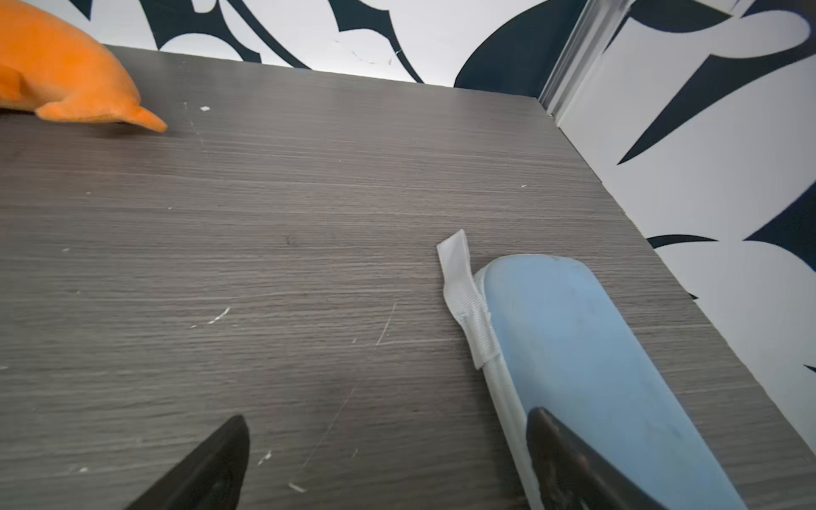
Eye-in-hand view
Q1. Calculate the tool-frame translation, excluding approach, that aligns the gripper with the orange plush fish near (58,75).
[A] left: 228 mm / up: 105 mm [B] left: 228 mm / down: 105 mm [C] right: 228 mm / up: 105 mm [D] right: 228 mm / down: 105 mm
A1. [A] left: 228 mm / up: 105 mm

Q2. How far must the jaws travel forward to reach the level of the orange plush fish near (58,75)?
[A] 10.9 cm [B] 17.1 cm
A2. [B] 17.1 cm

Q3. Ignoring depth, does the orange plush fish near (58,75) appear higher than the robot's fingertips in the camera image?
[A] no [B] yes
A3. [B] yes

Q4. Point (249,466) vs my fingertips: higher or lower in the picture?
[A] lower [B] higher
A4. [A] lower

